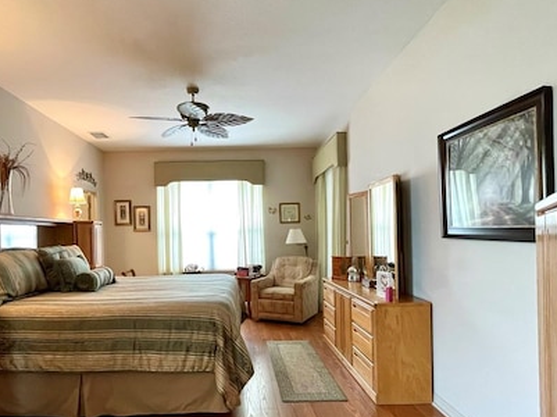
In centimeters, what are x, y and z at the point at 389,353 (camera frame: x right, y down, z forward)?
(80, 107, 281)

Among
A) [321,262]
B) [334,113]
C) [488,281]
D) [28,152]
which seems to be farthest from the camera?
[321,262]

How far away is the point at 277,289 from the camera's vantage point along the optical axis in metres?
5.47

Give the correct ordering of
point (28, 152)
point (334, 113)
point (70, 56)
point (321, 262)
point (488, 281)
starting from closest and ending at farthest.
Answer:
point (488, 281) → point (70, 56) → point (28, 152) → point (334, 113) → point (321, 262)

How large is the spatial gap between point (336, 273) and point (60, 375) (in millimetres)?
2939

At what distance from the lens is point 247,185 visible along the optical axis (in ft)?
21.2

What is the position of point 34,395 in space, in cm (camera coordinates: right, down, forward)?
(-168, 128, 234)

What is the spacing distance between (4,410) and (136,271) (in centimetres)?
394

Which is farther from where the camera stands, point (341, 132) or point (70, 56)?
point (341, 132)

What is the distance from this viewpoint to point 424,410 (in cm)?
269

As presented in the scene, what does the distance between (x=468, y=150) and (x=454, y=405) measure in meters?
1.62

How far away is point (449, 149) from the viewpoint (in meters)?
2.58

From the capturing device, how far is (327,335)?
172 inches

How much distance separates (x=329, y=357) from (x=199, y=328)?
1846 millimetres

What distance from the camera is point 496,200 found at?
7.07ft

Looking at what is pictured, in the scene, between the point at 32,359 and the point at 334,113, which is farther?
the point at 334,113

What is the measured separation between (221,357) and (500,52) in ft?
7.80

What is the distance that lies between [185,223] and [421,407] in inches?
182

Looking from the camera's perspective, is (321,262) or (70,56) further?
(321,262)

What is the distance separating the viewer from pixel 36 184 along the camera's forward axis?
4.03 m

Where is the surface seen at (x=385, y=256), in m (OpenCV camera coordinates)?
(0.92, 0.44, 3.46)

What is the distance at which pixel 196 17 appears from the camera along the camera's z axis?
2.59 metres

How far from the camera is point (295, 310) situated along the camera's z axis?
17.0 feet
